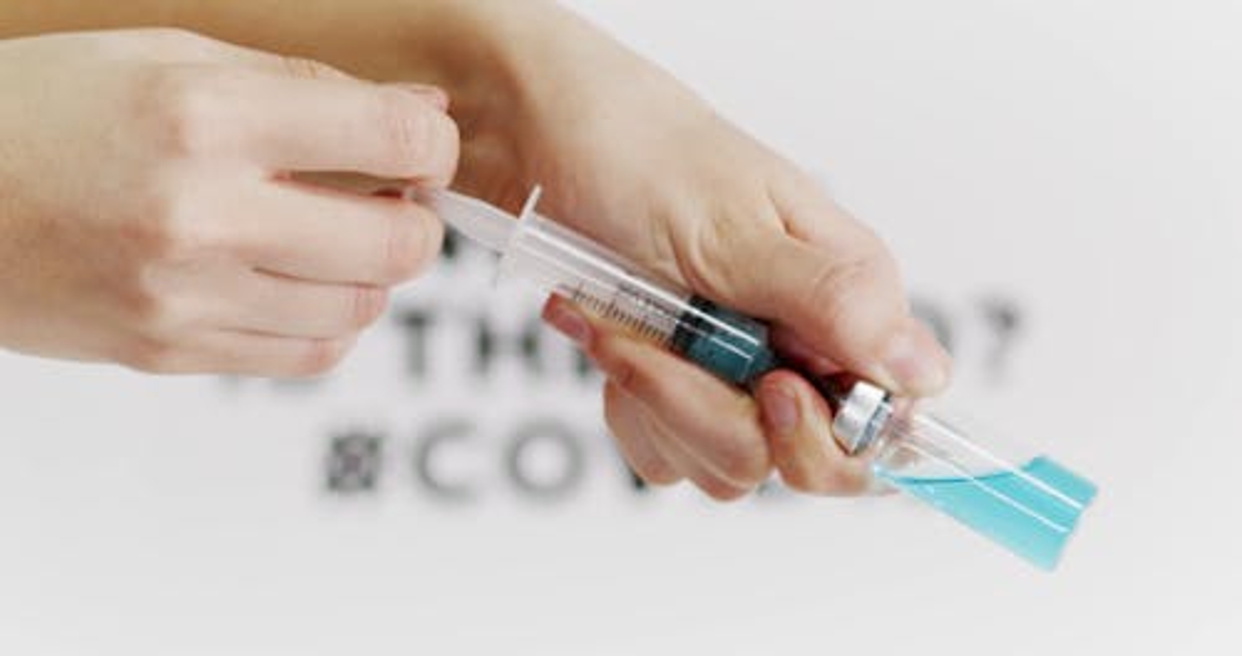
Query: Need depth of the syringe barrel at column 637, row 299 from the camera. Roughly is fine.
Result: 46 centimeters
